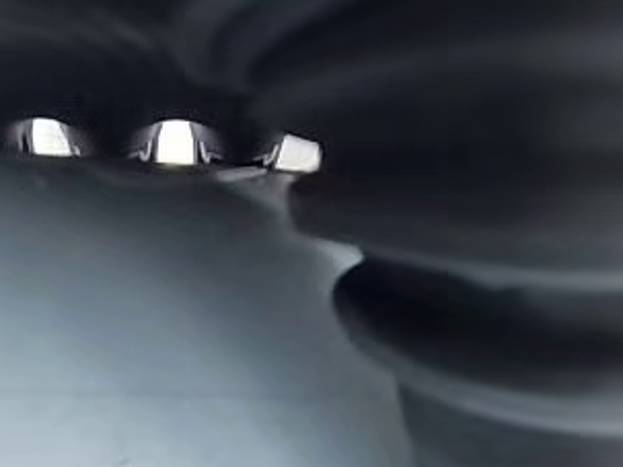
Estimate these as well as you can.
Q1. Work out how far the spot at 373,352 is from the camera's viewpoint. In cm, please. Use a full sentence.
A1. Relative to the camera, the spot at 373,352 sits at a depth of 6.5 centimetres.

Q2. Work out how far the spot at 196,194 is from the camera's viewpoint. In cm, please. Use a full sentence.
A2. Relative to the camera, the spot at 196,194 sits at a depth of 8.4 centimetres.

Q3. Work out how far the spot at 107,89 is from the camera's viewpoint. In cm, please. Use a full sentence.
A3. Relative to the camera, the spot at 107,89 sits at a depth of 7.9 centimetres.

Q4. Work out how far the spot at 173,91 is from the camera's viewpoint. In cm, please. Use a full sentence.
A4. Relative to the camera, the spot at 173,91 sits at a depth of 8.0 centimetres.

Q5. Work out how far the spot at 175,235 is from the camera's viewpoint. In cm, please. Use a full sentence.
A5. Relative to the camera, the spot at 175,235 sits at a depth of 8.0 centimetres.

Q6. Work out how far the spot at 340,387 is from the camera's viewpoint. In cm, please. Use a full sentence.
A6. Relative to the camera, the spot at 340,387 sits at a depth of 7.7 centimetres.

